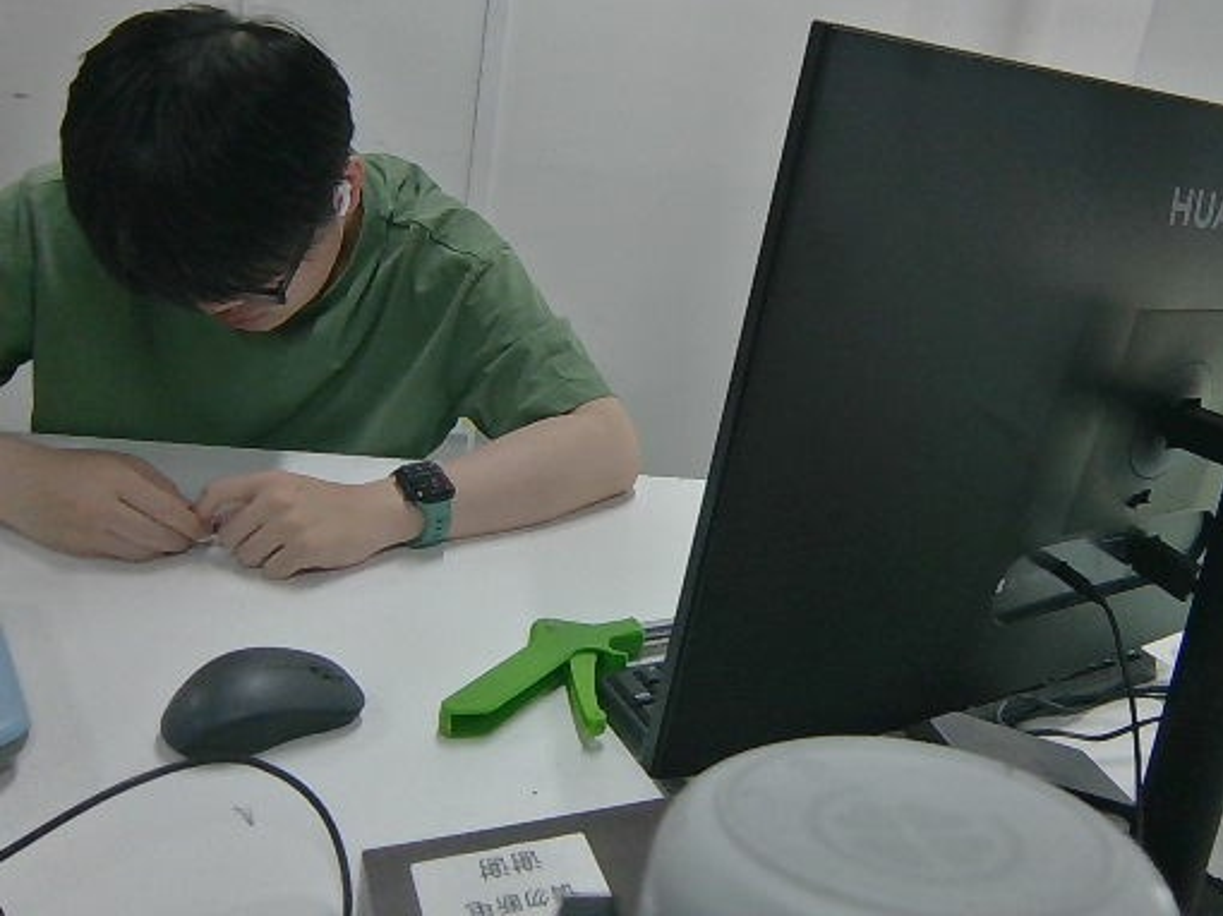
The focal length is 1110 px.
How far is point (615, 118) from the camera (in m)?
2.19
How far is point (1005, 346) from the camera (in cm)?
47.6
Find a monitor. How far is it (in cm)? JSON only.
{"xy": [1015, 257], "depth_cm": 45.9}
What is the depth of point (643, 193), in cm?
225.1
